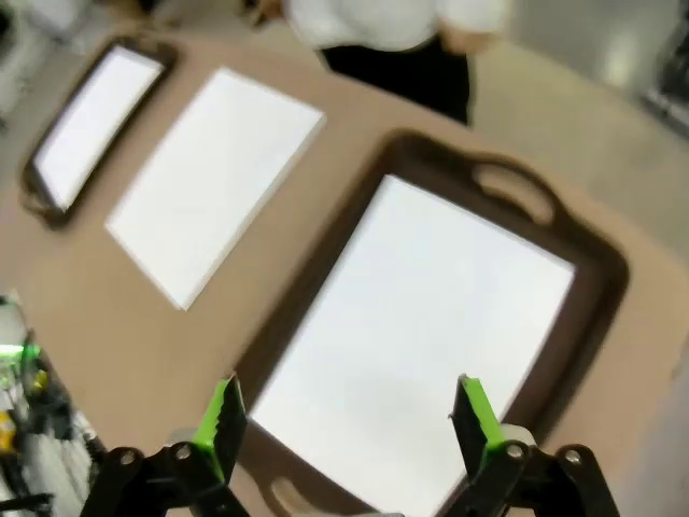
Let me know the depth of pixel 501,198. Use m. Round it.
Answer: Roughly 0.36 metres from the viewpoint.
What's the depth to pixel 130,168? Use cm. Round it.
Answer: About 54 centimetres.
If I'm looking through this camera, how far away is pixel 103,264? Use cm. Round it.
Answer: It's about 52 centimetres away.
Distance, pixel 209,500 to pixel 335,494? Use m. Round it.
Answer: Best guess: 0.32 metres.
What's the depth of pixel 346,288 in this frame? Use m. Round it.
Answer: I'd say 0.40 metres.
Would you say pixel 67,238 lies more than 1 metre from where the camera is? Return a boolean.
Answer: false
